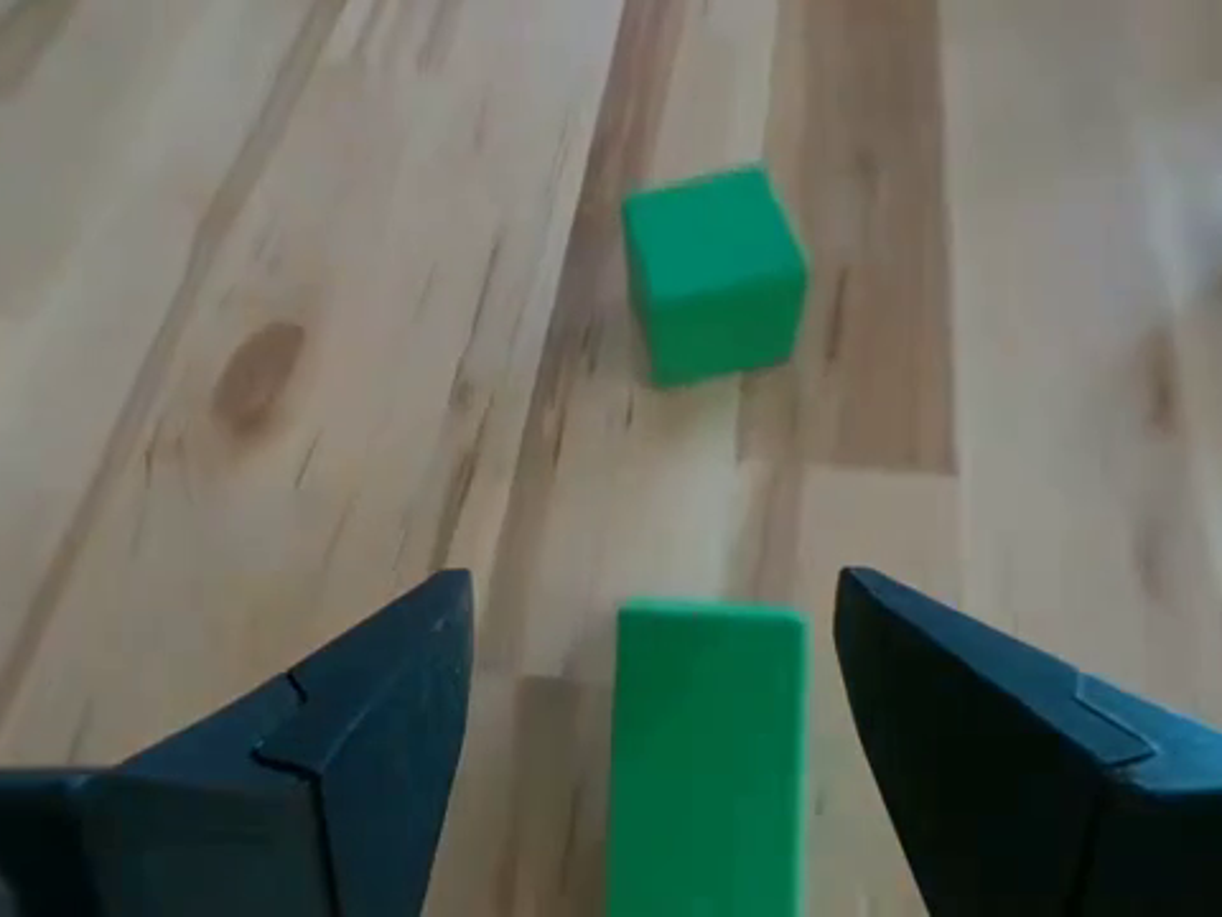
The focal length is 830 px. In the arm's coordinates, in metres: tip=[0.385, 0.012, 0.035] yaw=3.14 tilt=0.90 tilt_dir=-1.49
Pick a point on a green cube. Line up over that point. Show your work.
Green cube: at (716, 271)
Going straight down, the gripper lands at: (669, 653)
Error right in the image ≈ 0.012 m
Error up in the image ≈ 0.070 m
Image right, in the arm's axes = (cos(yaw), sin(yaw)) = (cos(3.14), sin(3.14)) = (-1.000, 0.002)
Image up, in the arm's axes = (-sin(yaw), cos(yaw)) = (-0.002, -1.000)
Move = error right × image right + error up × image up = 0.012 × (-1.000, 0.002) + 0.070 × (-0.002, -1.000) = (-0.012, -0.070) m
Target = tip + move = (0.385, 0.012) + (-0.012, -0.070) = (0.373, -0.058) m
Distance to move = √((-0.012)² + (-0.070)²) = 0.071 m
Lined up before moving (within 0.02 m)? 0.071 ≥ 0.02, so no
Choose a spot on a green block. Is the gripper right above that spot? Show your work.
Green block: at (706, 747)
Going straight down, the gripper lands at: (669, 653)
Error right in the image ≈ 0.005 m
Error up in the image ≈ -0.013 m
Image right, in the arm's axes = (cos(yaw), sin(yaw)) = (cos(3.14), sin(3.14)) = (-1.000, 0.002)
Image up, in the arm's axes = (-sin(yaw), cos(yaw)) = (-0.002, -1.000)
Move = error right × image right + error up × image up = 0.005 × (-1.000, 0.002) + (-0.013) × (-0.002, -1.000) = (-0.005, 0.013) m
Target = tip + move = (0.385, 0.012) + (-0.005, 0.013) = (0.380, 0.025) m
Distance to move = √((-0.005)² + 0.013²) = 0.014 m
Lined up (within 0.02 m)? 0.014 < 0.02, so yes
